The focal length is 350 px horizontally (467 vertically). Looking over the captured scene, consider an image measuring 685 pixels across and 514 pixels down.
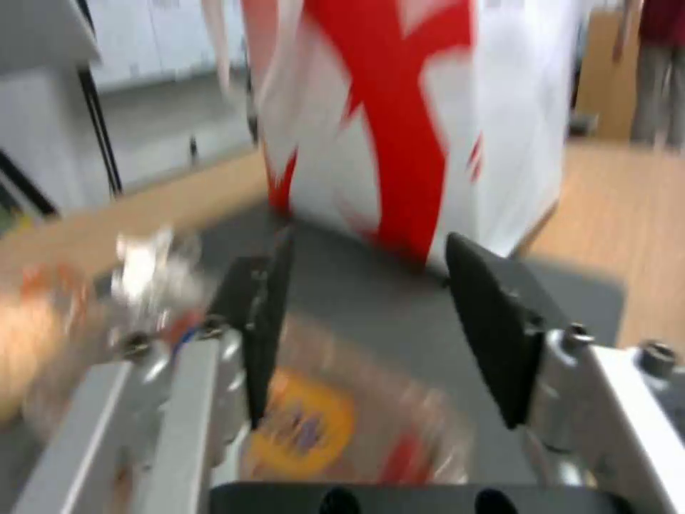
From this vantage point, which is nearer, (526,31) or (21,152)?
(526,31)

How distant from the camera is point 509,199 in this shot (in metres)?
0.26

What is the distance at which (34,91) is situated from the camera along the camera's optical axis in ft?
6.60

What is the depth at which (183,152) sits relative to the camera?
9.064 ft

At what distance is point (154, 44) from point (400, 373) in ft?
9.02

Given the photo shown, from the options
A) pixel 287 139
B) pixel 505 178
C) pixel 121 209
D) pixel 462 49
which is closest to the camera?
pixel 462 49

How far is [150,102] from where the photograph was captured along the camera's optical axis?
8.216 ft

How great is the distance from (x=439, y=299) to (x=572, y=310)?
0.291ft

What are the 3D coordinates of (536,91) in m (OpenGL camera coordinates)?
(0.145, 0.093, -0.256)

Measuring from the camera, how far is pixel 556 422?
76mm

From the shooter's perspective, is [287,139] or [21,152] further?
[21,152]

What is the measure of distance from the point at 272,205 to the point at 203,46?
8.662 ft

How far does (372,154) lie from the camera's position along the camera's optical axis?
10.26 inches

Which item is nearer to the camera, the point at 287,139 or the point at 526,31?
the point at 526,31

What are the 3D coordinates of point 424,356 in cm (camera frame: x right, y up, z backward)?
(5.1, -4.6, -21.6)

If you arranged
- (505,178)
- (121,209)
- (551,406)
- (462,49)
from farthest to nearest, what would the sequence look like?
(121,209) → (505,178) → (462,49) → (551,406)

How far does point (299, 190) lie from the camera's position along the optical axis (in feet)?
1.17

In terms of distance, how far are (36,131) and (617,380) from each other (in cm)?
280.8

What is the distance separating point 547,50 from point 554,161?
0.261 feet

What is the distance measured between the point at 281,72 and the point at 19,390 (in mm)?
223

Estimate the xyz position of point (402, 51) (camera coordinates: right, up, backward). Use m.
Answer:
(0.038, 0.098, -0.218)

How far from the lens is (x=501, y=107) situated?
231 millimetres

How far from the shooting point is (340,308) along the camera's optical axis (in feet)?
0.85
